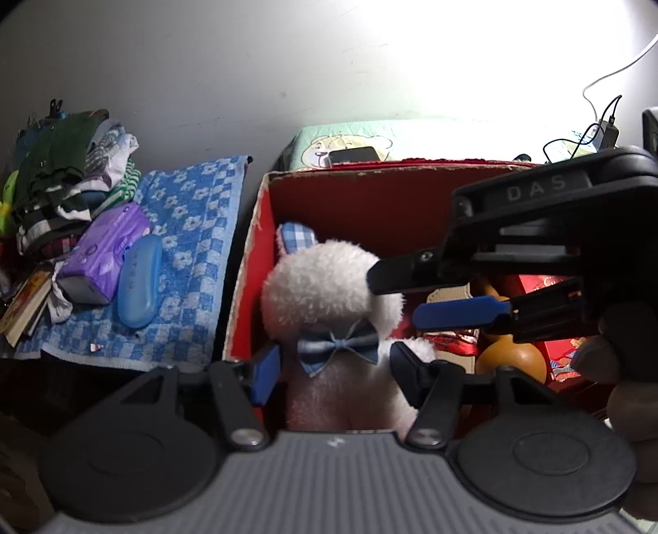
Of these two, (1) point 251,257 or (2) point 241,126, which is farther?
(2) point 241,126

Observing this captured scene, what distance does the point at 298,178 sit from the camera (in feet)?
0.679

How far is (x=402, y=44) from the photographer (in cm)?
43.4

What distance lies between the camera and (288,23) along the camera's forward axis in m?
0.398

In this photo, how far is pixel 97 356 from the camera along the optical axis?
0.910 feet

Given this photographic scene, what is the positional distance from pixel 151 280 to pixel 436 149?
471 mm

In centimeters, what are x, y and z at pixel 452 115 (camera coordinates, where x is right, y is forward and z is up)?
(23.7, 54.6, 33.2)

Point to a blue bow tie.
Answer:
(338, 347)

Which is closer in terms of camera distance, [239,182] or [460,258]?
[460,258]

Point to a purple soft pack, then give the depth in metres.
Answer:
(107, 251), 0.319 metres

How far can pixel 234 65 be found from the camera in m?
0.453

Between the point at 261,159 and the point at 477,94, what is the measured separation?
1.593 ft

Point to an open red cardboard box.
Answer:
(362, 206)

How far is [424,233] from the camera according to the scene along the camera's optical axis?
24.6 cm

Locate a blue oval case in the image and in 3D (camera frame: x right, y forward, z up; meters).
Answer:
[140,281], at (-0.239, 0.314, -0.010)

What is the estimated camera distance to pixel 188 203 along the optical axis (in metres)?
0.450

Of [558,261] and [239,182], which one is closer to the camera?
[558,261]

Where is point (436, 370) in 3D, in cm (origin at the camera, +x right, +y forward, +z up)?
(3.4, 10.0, -3.4)

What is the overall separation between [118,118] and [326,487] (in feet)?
2.514

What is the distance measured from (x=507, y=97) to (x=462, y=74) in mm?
119

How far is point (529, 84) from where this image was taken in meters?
0.464
